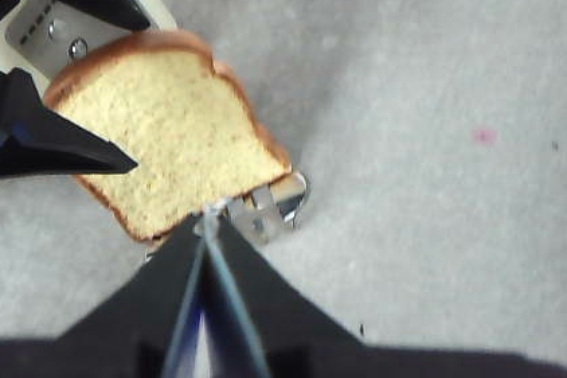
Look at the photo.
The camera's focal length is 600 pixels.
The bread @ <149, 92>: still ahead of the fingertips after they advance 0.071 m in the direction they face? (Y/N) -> Y
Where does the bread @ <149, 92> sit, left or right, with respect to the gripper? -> Should be left.
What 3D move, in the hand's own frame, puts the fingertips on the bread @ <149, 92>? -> You'd move 0.033 m to the left, 0.032 m down and 0.176 m forward.
